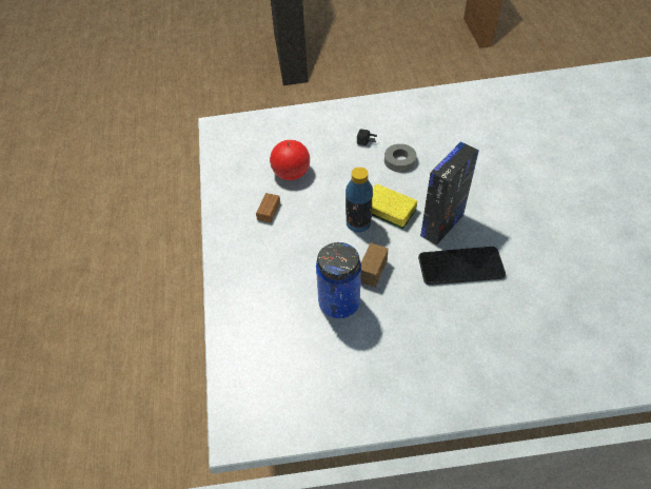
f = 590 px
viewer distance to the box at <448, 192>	39.7 inches
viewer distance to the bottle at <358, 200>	42.3 inches
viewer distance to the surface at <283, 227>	45.6 inches
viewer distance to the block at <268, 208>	45.7 inches
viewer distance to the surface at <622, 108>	52.6 inches
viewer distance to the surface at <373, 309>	40.9 inches
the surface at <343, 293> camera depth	37.9 inches
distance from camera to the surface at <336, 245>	37.9 inches
